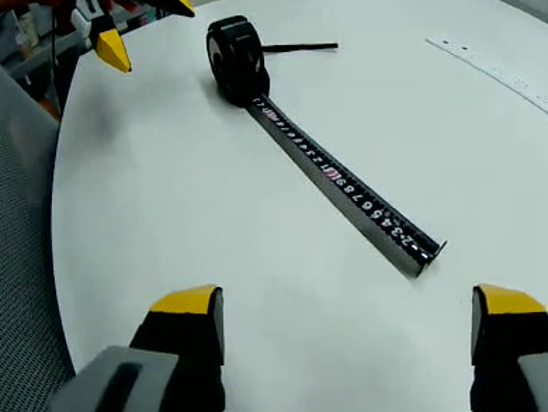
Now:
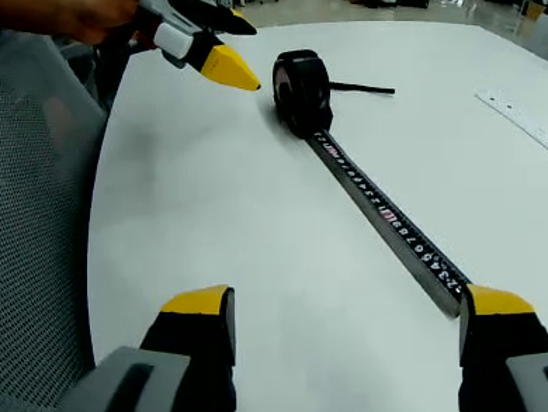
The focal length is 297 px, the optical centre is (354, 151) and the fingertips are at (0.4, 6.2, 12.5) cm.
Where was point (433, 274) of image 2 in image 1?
[384, 232]
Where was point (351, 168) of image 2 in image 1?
[291, 129]
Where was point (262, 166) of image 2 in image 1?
[206, 142]
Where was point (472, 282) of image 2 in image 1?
[431, 235]
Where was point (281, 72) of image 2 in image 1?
[212, 42]
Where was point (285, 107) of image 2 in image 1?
[222, 77]
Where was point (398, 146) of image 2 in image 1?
[342, 101]
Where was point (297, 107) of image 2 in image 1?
[231, 75]
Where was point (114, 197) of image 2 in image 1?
[72, 203]
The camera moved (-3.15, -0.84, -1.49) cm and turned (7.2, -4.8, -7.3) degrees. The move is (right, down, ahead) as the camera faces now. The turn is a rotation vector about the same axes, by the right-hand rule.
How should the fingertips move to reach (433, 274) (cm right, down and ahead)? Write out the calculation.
In image 1: (384, 232)
Lens distortion: too large to triangulate
Depth ≈ 20.4 cm
Right of the camera ≈ 5.9 cm
Down from the camera ≈ 9.2 cm
Offset = (right, down, depth) − fingertips = (5.9, 9.2, 20.4) − (0.4, 6.2, 12.5) = (5.5, 3.0, 7.9) cm
Would the fingertips close on that exact spot? no
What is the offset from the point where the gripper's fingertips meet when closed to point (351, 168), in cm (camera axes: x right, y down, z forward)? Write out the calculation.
In image 1: (291, 129)
Lens distortion: small
With the camera's turn undone = (291, 129) rotated by (-7.2, 4.8, 7.3) degrees = (318, 160)
Shift in x = 318 − 351 = -33 px
Pixels from centre = 318 − 354 = -36 px
Depth = (focal length × move right − pixels from centre × move ahead) ÷ shift = (297 × (-3.15) − (-36) × (-1.49)) ÷ (-33) = (-935.55 − 53.64) ÷ (-33) = -989.19 ÷ (-33) = 30.0 cm
Right of the camera = (x − centre x) × depth ÷ focal length = (351 − 354) × 30.0 ÷ 297 = -0.3 cm
Down from the camera = (y − centre y) × depth ÷ focal length = (168 − 151) × 30.0 ÷ 297 = 1.7 cm
Offset = (right, down, depth) − fingertips = (-0.3, 1.7, 30.0) − (0.4, 6.2, 12.5) = (-0.7, -4.5, 17.5) cm
Would the fingertips close on that exact spot? no
